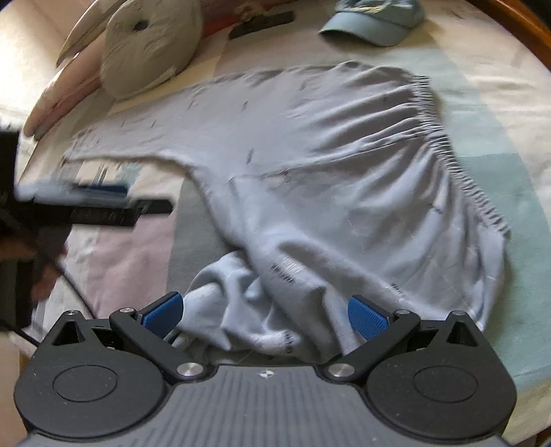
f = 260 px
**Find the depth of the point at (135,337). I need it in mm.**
68 millimetres

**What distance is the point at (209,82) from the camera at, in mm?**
385 millimetres

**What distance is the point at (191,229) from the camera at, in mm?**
268 millimetres

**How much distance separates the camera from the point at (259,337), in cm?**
19.5 centimetres

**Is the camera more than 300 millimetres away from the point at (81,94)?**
yes

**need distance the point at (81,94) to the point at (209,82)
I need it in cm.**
75.8 centimetres

